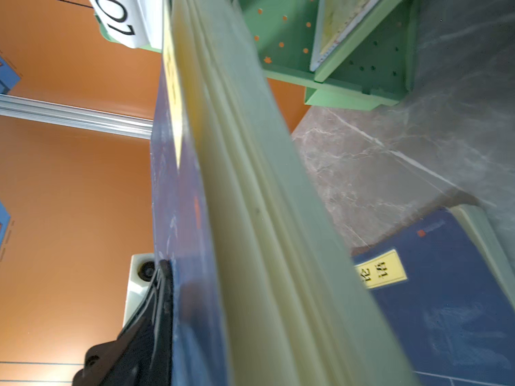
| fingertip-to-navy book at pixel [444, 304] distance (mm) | 215 |
